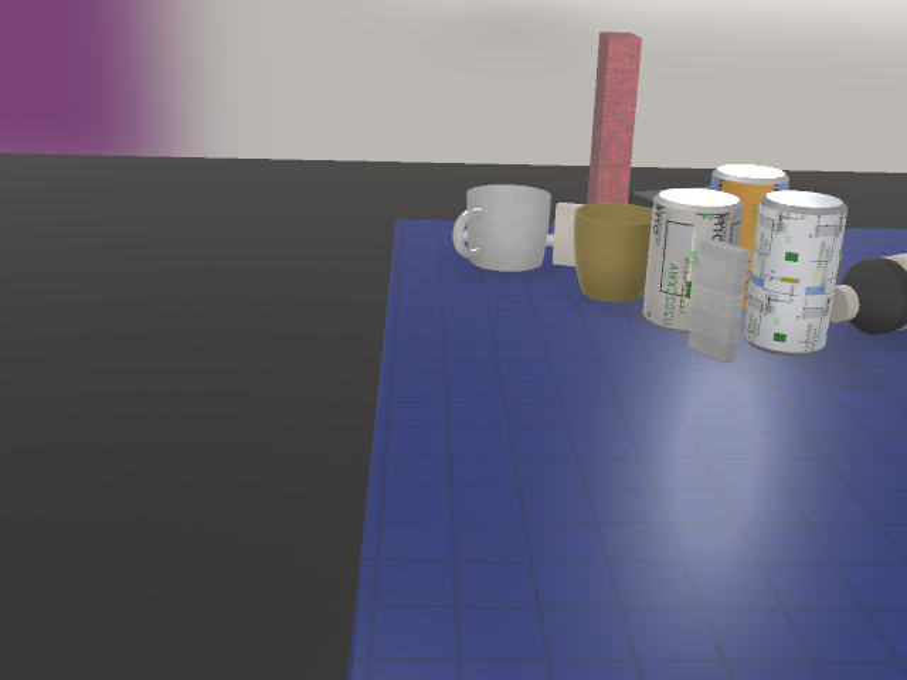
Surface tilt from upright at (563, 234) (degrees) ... 0
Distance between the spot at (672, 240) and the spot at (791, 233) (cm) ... 9.7
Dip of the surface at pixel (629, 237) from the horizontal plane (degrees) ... 89
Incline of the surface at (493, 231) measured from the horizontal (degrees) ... 87
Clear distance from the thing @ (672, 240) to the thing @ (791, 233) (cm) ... 1.7
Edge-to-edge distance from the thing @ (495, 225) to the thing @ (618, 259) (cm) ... 5.4
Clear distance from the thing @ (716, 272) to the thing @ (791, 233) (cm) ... 3.3
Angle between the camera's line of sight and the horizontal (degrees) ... 21
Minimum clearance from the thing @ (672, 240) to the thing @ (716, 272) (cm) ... 2.5
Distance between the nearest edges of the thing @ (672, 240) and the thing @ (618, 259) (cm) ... 1.4
